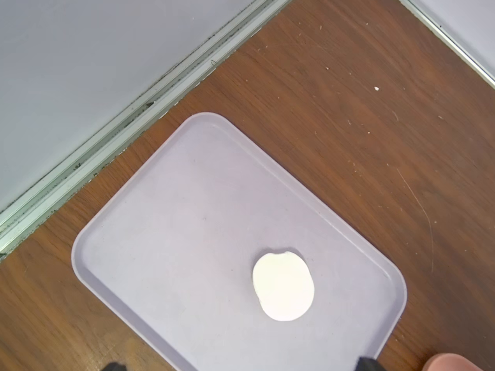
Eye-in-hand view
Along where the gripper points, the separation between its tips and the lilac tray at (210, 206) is 8.2 inches.
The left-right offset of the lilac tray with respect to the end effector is 0.8 inches left.
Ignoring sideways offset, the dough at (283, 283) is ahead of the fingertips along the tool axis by 6.4 inches.
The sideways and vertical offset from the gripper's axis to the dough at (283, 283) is 2.4 inches right and 4.1 inches down.
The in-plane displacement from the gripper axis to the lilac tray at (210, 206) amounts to 0.8 inches left and 1.6 inches down.
